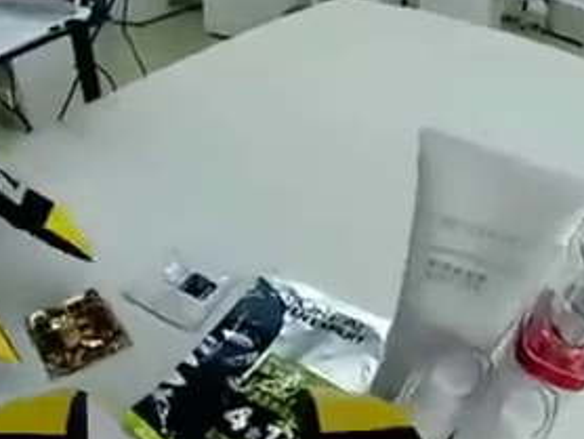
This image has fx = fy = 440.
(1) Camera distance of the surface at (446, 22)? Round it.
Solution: roughly 94 centimeters
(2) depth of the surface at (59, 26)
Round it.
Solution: roughly 47 centimeters
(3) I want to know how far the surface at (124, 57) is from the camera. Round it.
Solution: roughly 266 centimeters
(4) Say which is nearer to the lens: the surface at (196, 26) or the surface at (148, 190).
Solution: the surface at (148, 190)
